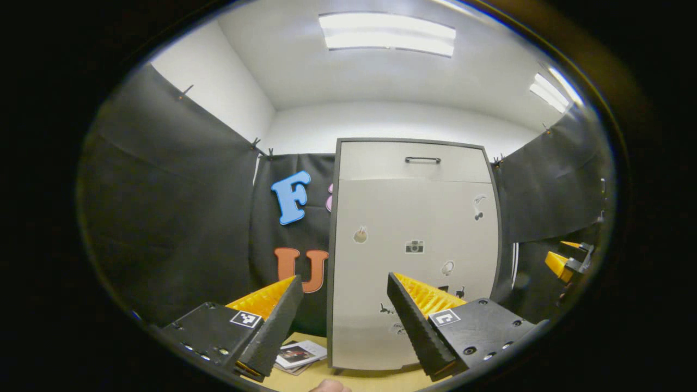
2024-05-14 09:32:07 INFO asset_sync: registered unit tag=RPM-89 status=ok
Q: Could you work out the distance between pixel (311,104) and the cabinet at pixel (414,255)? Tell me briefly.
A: I get 251.9 cm.
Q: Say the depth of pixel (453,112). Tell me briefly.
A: The camera is 171.9 cm from pixel (453,112).
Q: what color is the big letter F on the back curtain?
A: The letter F is blue.
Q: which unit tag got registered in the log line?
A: RPM-89
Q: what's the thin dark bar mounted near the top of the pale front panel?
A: a drawer handle
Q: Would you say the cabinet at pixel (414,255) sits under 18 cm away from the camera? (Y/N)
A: N
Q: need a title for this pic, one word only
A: Workcell
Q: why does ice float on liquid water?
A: Ice is less dense than liquid water because its molecules spread out into an open crystal structure when it freezes.
